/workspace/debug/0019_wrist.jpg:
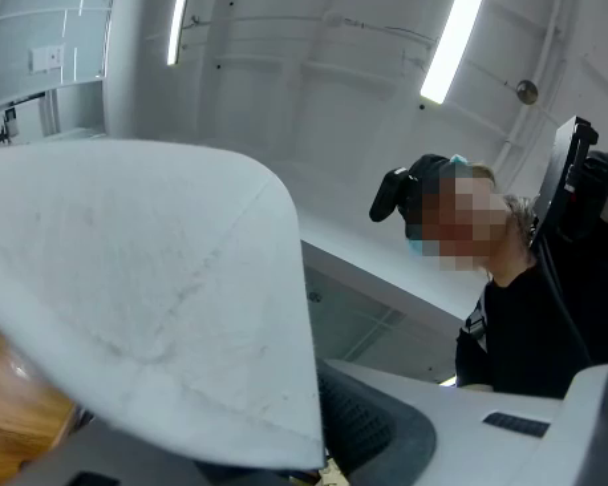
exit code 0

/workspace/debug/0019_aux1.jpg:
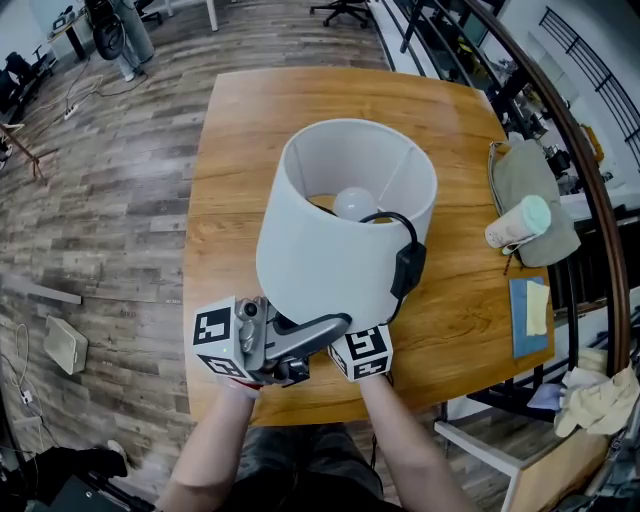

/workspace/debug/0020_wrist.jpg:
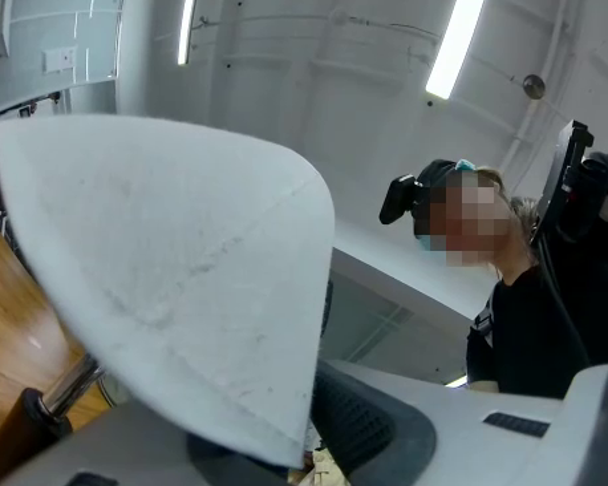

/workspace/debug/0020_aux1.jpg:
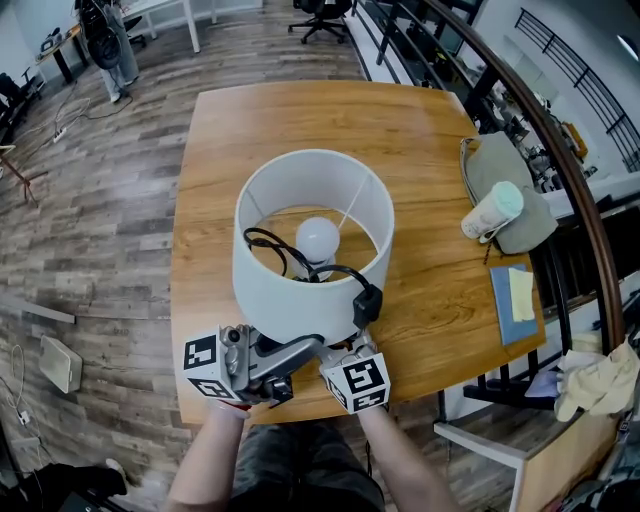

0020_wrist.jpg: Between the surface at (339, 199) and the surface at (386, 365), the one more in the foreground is the surface at (339, 199).
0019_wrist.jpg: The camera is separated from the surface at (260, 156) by 2.71 metres.
